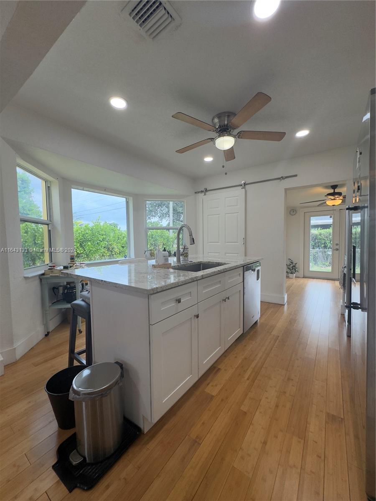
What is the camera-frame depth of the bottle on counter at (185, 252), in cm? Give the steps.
Edges: (184, 244), (184, 263)
True span parallel to the image plane ≈ 25.5 cm
Span in the image = 263 - 244 = 19 px
Focal length ≈ 190 px
Depth = focal length × true span / span in the image = 190 × 25.5 / 19 = 255.0 cm
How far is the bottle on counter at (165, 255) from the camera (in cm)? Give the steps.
Edges: (164, 247), (166, 263)
True span parallel to the image plane ≈ 16.2 cm
Span in the image = √((166 - 164)² + (263 - 247)²) = 16 px
Depth = focal length × true span / span in the image = 190 × 16.2 / 16 = 192.4 cm
